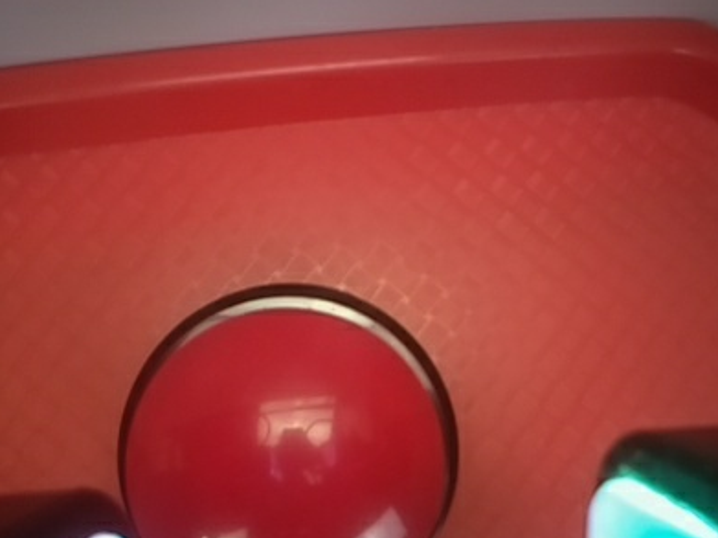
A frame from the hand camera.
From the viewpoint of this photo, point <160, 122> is 6.6 inches away.
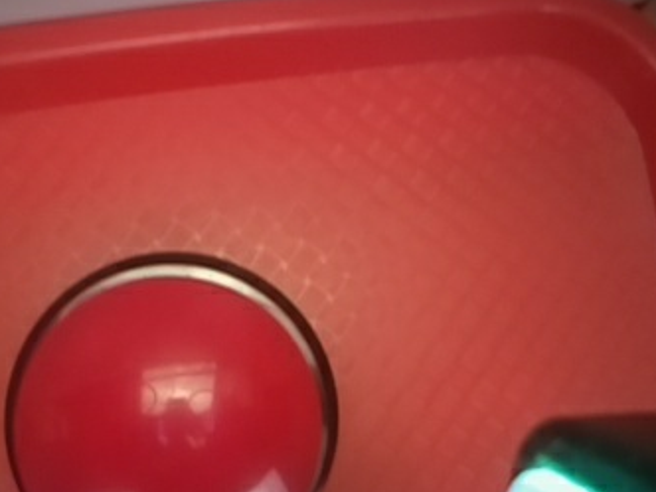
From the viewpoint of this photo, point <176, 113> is 7.2 inches away.
